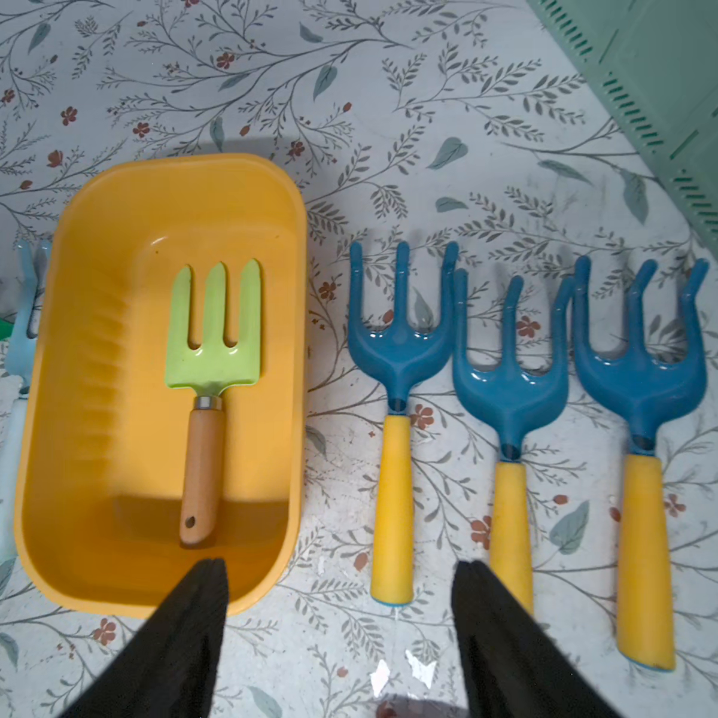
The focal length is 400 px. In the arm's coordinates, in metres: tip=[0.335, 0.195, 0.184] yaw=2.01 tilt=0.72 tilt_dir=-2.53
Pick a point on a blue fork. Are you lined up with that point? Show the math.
Blue fork: pixel (398, 355)
Going straight down, the gripper lands at: (385, 507)
Offset right in the image ~ 0.010 m
Offset up in the image ~ 0.091 m
Image right, in the arm's axes = (cos(yaw), sin(yaw)) = (cos(2.01), sin(2.01)) = (-0.425, 0.905)
Image up, in the arm's axes = (-sin(yaw), cos(yaw)) = (-0.905, -0.425)
Move = offset right * image right + offset up * image up = 0.010 * (-0.425, 0.905) + 0.091 * (-0.905, -0.425) = (-0.087, -0.030) m
Target = tip + move = (0.335, 0.195) + (-0.087, -0.030) = (0.248, 0.165) m
Distance to move = sqrt((-0.087)**2 + (-0.030)**2) = 0.092 m
Lined up (within 0.02 m)? 0.092 >= 0.02, so no
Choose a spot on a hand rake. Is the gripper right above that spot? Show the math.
Hand rake: pixel (514, 399)
Going straight down, the gripper lands at: (385, 507)
Offset right in the image ~ 0.083 m
Offset up in the image ~ 0.062 m
Image right, in the arm's axes = (cos(yaw), sin(yaw)) = (cos(2.01), sin(2.01)) = (-0.425, 0.905)
Image up, in the arm's axes = (-sin(yaw), cos(yaw)) = (-0.905, -0.425)
Move = offset right * image right + offset up * image up = 0.083 * (-0.425, 0.905) + 0.062 * (-0.905, -0.425) = (-0.091, 0.049) m
Target = tip + move = (0.335, 0.195) + (-0.091, 0.049) = (0.244, 0.244) m
Distance to move = sqrt((-0.091)**2 + 0.049**2) = 0.103 m
Lined up (within 0.02 m)? 0.103 >= 0.02, so no
